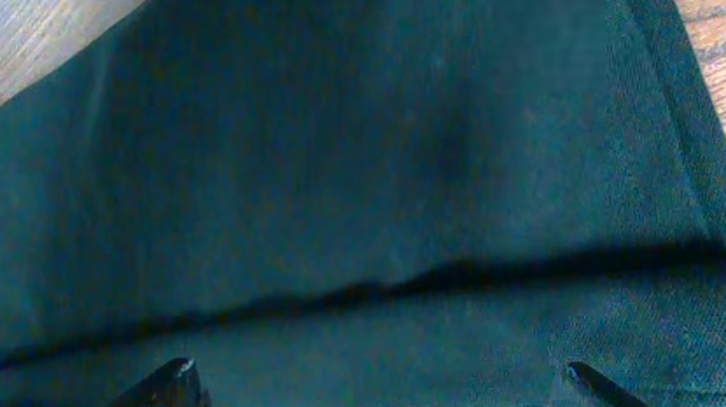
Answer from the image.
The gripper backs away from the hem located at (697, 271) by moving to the left.
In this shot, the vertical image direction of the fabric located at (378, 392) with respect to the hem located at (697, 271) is down.
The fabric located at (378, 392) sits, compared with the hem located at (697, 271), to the left in the photo.
